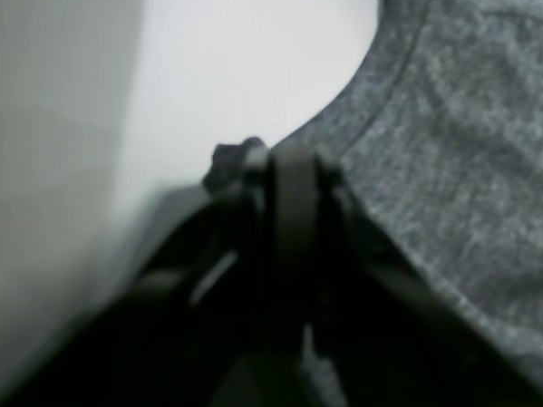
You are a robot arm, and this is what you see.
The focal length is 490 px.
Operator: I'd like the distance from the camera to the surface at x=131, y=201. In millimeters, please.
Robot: 161
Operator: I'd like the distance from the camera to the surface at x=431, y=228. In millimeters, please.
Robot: 182
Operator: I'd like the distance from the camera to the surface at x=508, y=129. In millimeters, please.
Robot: 205
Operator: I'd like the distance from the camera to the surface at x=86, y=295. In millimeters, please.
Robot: 146
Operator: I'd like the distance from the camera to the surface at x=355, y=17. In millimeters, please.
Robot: 215
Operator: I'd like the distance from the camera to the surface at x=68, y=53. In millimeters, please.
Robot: 177
